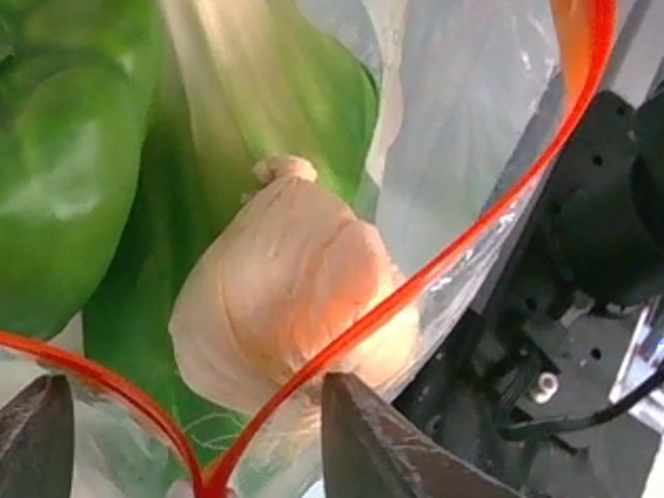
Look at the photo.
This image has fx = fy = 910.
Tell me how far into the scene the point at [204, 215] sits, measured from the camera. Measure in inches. 6.9
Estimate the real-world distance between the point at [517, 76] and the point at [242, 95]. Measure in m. 0.356
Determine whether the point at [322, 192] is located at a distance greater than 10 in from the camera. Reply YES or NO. NO
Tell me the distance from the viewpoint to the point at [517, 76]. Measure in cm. 51.0
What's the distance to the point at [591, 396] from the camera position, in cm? 44.0
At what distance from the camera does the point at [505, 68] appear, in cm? 50.9
